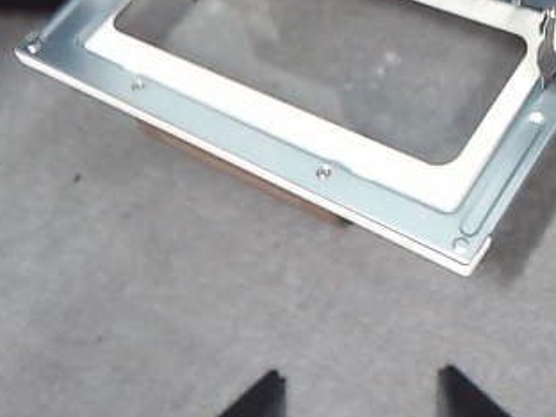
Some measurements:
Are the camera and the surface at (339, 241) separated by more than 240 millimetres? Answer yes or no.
yes
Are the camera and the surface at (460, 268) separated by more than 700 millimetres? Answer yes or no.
no
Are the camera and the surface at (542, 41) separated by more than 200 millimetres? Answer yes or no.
yes
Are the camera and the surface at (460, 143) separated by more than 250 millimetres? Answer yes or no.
yes
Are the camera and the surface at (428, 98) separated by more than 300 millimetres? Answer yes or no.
yes
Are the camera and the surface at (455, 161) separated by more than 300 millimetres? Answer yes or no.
yes
